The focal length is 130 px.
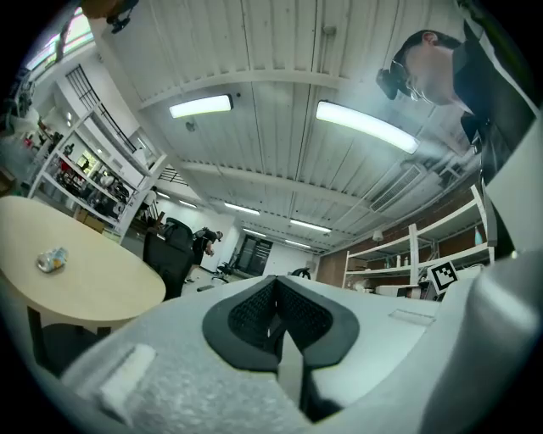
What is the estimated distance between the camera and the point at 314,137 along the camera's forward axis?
1.62 metres

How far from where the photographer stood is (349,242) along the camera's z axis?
4.05 m

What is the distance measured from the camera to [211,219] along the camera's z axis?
4.86 meters

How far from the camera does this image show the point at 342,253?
432.8cm

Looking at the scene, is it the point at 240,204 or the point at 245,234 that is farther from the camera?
the point at 245,234

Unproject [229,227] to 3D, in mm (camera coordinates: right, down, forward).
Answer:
(-1698, 593, 4798)

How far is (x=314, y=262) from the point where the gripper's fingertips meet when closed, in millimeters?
6140

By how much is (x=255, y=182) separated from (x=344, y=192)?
2.01 m

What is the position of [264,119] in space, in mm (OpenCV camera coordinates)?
(-127, -1321, 1588)

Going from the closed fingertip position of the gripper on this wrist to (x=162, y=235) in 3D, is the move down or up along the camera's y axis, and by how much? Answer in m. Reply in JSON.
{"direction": "down", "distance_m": 0.093}

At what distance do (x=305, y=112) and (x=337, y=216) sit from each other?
2725 millimetres

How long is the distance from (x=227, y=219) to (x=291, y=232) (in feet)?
8.79

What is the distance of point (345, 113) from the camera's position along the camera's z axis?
0.93 meters

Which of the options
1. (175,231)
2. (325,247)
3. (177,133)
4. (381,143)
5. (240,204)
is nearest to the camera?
(175,231)

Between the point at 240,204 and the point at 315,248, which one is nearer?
the point at 240,204

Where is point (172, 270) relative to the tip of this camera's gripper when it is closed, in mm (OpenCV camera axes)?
(-646, 319, 538)

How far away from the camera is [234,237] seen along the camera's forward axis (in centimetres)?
514.1

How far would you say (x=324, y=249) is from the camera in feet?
17.48

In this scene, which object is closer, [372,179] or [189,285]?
[372,179]

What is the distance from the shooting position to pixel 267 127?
168.9 cm

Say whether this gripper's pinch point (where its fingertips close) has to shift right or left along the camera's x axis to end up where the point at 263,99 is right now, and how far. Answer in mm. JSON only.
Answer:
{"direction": "left", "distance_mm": 133}

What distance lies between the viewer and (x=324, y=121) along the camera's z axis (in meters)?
1.37

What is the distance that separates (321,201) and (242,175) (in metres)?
1.90

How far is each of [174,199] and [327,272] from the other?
7506mm

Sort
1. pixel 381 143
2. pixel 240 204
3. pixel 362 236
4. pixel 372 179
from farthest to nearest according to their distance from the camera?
1. pixel 240 204
2. pixel 362 236
3. pixel 372 179
4. pixel 381 143

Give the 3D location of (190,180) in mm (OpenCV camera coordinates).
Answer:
(-2573, -1006, 3515)

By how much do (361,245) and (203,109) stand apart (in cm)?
477.8
